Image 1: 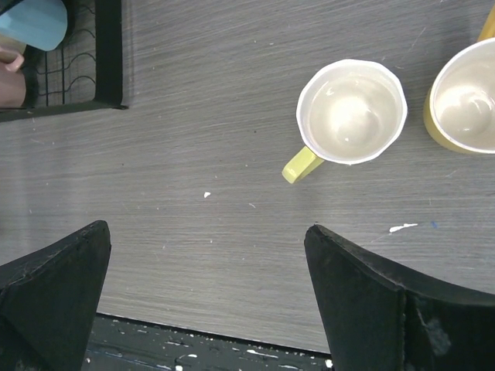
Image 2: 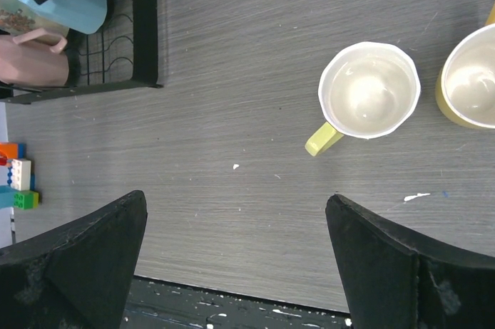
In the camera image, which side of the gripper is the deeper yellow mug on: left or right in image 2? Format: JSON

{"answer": "right"}

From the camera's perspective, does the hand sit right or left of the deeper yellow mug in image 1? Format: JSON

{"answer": "left"}

